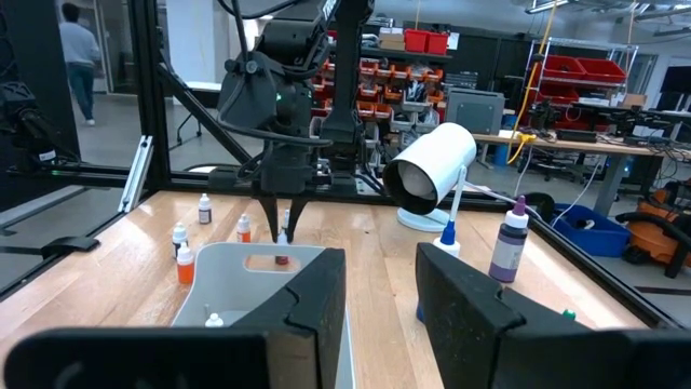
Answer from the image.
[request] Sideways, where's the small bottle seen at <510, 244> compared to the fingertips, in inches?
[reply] Roughly 7.9 in right for the small bottle seen at <510, 244>.
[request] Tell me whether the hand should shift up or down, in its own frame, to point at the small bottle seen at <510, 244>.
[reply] In the tool frame, pointing straight at the small bottle seen at <510, 244> requires the gripper to move down.
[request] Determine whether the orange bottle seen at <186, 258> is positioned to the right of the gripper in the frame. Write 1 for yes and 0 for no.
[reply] 0
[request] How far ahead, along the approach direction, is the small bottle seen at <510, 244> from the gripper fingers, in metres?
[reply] Approximately 0.306 m.
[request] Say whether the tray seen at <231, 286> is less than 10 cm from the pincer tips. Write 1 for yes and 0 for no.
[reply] 0
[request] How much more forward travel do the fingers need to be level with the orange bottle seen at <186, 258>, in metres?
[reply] Around 0.258 m forward.
